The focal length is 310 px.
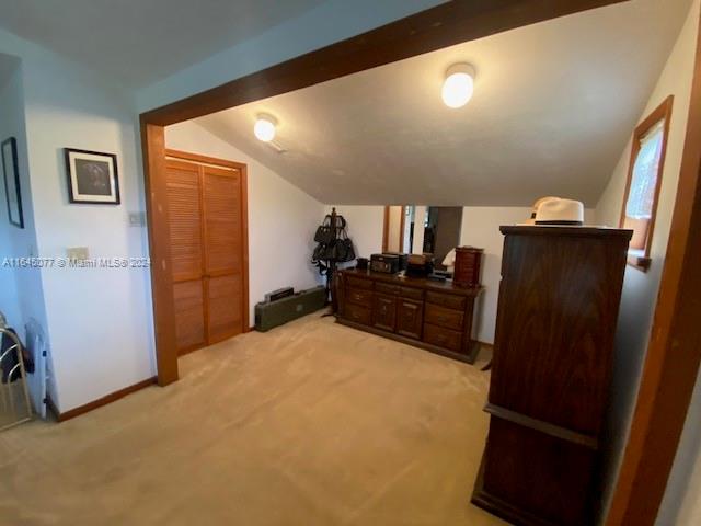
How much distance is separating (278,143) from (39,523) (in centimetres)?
289

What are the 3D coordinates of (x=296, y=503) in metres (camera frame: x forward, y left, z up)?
(1.54, 0.27, -1.20)

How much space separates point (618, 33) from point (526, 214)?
1873 millimetres

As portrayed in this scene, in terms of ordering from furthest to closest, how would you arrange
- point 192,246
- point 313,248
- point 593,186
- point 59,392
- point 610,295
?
point 313,248 → point 192,246 → point 593,186 → point 59,392 → point 610,295

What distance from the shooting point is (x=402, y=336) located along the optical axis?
344cm

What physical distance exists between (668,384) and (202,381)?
2810 mm

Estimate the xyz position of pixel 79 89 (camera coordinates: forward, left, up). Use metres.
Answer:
(1.93, 1.71, 1.09)

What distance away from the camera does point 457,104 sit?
1.66 meters

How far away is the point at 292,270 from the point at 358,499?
2.96 meters

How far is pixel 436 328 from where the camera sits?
3.19m

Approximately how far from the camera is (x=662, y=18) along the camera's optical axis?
1232mm

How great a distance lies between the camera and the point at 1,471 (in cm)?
165

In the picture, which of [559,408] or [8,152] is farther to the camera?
[8,152]

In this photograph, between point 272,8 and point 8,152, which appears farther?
point 8,152

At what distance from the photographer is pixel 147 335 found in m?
2.46

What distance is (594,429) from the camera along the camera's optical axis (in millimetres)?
1296

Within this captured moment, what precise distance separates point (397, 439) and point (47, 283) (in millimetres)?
2422

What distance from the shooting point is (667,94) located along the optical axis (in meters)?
1.34

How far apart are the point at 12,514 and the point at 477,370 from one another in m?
3.12

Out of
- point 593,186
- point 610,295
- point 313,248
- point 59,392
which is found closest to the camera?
point 610,295

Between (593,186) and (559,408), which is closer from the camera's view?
(559,408)

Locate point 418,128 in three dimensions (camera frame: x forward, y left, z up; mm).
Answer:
(2195, -490, 961)

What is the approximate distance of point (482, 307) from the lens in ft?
11.0
